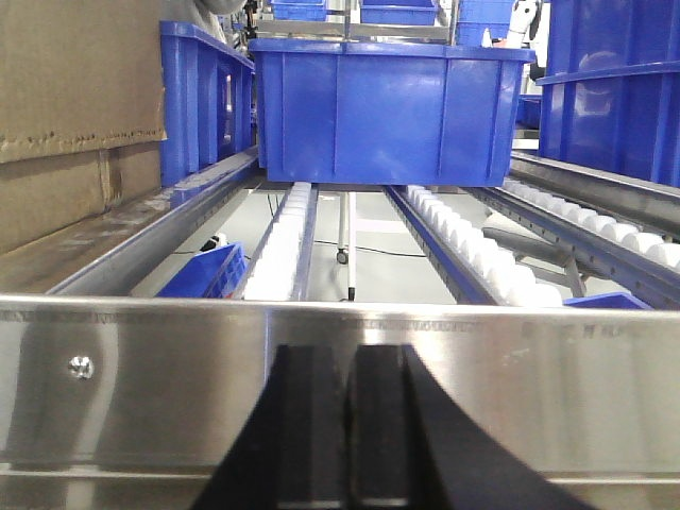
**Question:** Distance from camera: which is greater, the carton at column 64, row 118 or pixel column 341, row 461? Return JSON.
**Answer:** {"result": "carton at column 64, row 118"}

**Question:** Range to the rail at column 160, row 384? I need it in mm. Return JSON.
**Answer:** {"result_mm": 206}

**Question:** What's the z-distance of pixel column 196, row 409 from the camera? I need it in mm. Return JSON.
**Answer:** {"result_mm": 207}

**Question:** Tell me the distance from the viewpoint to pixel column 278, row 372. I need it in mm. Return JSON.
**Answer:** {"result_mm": 100}

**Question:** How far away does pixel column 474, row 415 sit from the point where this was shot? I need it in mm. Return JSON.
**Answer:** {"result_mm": 211}

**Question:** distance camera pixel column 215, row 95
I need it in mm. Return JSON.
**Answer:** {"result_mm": 695}

